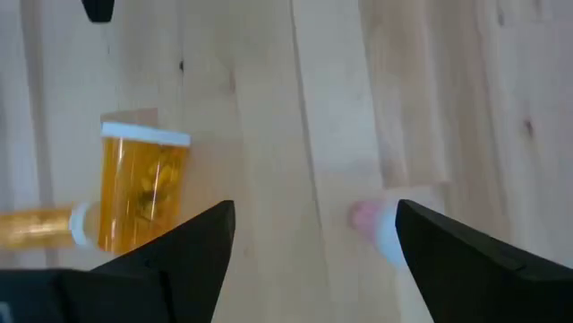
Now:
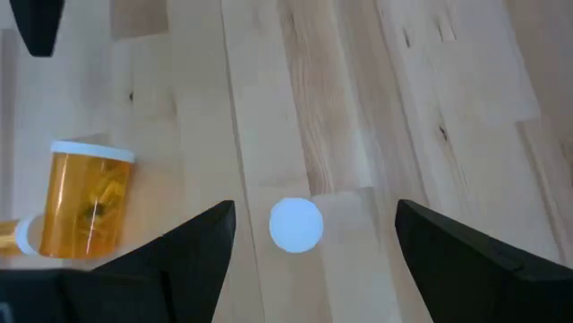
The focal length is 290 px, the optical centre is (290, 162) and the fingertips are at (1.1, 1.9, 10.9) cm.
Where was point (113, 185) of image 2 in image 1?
[167, 170]
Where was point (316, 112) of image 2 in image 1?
[393, 96]
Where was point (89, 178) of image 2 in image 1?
[141, 163]
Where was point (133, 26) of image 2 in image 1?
out of view
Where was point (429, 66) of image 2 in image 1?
[521, 50]
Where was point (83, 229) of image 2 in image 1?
[139, 218]
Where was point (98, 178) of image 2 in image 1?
[151, 162]
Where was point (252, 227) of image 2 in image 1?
[320, 218]
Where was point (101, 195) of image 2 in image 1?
[155, 181]
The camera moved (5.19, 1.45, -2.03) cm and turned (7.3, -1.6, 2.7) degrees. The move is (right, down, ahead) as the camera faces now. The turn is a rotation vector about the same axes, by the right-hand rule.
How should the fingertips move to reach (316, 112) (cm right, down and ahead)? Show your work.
In image 1: (393, 96)
Lens distortion: small
Without the rotation = (393, 96) rotated by (-7.3, 1.6, -2.7) degrees = (398, 129)
Parallax in x = 398 - 316 = 82 px
Pixels from centre = 398 - 290 = 108 px
Depth = (focal length × move right - pixels from centre × move ahead) / parallax = (290 × 5.19 - 108 × (-2.03)) / 82 = (1505.1 - (-219.24)) / 82 = 1724.34 / 82 = 21.0 cm
Right of the camera = (x - centre x) × depth / focal length = (316 - 290) × 21.0 / 290 = 1.9 cm
Down from the camera = (y - centre y) × depth / focal length = (112 - 162) × 21.0 / 290 = -3.6 cm
Offset = (right, down, depth) - fingertips = (1.9, -3.6, 21.0) - (1.1, 1.9, 10.9) = (0.8, -5.5, 10.1) cm
Between the fingers? no
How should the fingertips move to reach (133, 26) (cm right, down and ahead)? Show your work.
In image 1: out of view, so can't triangulate
Depth by eye ≈ 22.8 cm
Right of the camera ≈ -12.5 cm
Down from the camera ≈ -10.8 cm
Offset = (right, down, depth) - fingertips = (-12.5, -10.8, 22.8) - (1.1, 1.9, 10.9) = (-13.6, -12.7, 11.9) cm
Between the fingers? no
